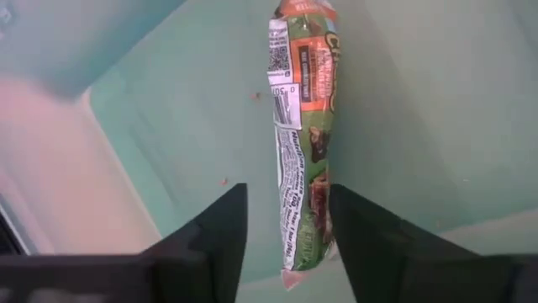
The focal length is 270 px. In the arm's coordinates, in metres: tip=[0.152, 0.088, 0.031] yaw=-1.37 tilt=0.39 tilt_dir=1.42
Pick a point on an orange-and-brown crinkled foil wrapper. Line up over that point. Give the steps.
Orange-and-brown crinkled foil wrapper: pixel (304, 134)
Where the gripper would land: (303, 184)
Offset right in the image ≈ -0.001 m
Offset up in the image ≈ 0.023 m
Image right, in the arm's axes = (cos(yaw), sin(yaw)) = (cos(-1.37), sin(-1.37)) = (0.199, -0.980)
Image up, in the arm's axes = (-sin(yaw), cos(yaw)) = (0.980, 0.199)
Move = offset right × image right + offset up × image up = -0.001 × (0.199, -0.980) + 0.023 × (0.980, 0.199) = (0.022, 0.006) m
Target = tip + move = (0.152, 0.088) + (0.022, 0.006) = (0.174, 0.094) m
Length of the move = √(0.022² + 0.006²) = 0.023 m
Lined up to begin with (within 0.02 m)? 0.023 ≥ 0.02, so no
